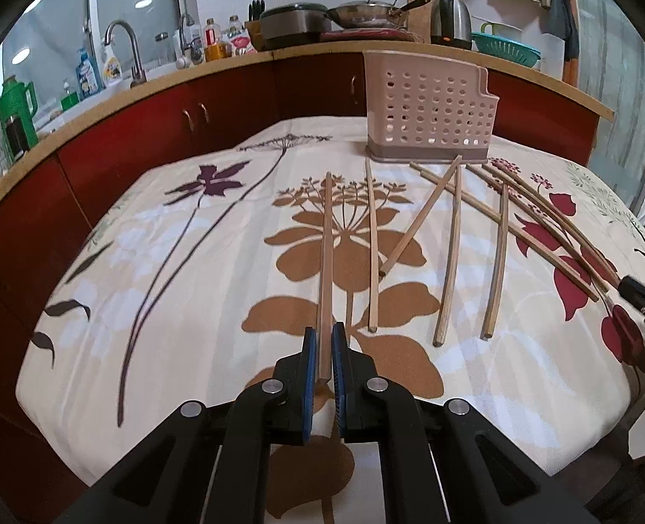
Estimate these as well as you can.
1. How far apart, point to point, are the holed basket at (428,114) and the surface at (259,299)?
about 28.5 centimetres
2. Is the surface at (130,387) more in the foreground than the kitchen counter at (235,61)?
yep
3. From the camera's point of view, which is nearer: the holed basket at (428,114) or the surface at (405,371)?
the surface at (405,371)
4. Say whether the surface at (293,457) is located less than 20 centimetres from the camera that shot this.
yep
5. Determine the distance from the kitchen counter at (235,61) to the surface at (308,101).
about 31.1 centimetres
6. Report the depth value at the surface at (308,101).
about 83.0 centimetres
